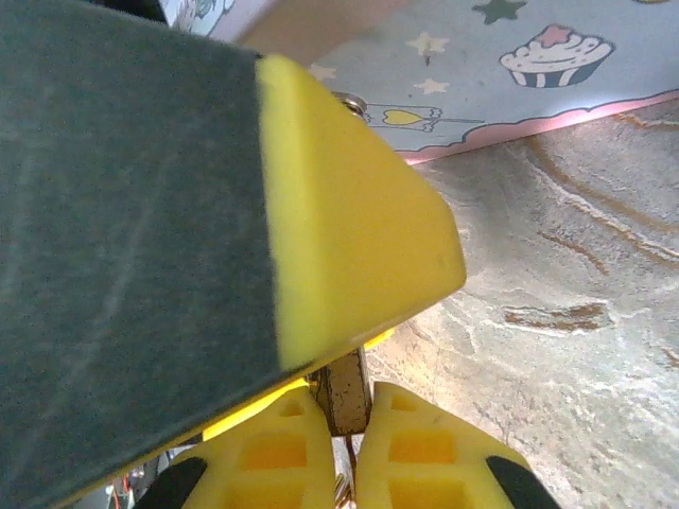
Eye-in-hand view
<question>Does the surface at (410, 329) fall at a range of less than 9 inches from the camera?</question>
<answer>yes</answer>
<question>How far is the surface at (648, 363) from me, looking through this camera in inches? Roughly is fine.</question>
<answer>The camera is separated from the surface at (648, 363) by 3 inches.</answer>
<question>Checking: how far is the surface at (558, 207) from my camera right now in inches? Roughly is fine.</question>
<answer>The distance between the lens and the surface at (558, 207) is 4 inches.</answer>
